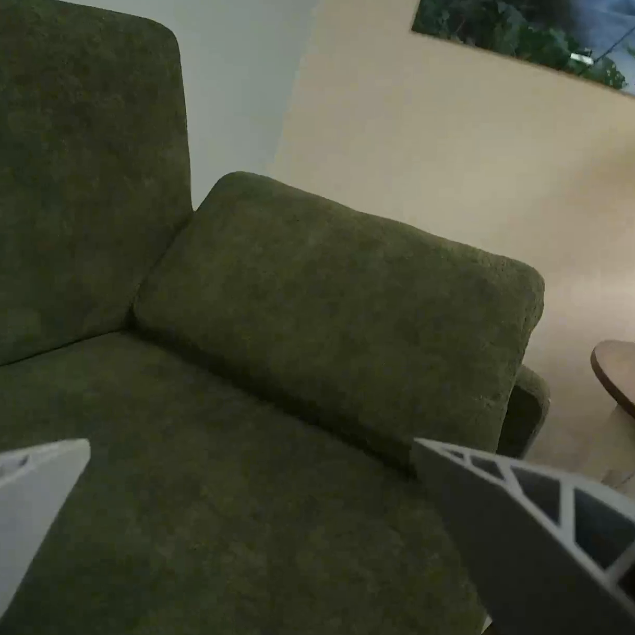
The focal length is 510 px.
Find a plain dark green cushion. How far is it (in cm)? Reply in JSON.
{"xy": [382, 327], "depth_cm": 56.0}
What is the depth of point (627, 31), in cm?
111.8
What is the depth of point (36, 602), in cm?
33.1
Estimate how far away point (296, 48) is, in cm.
159.4
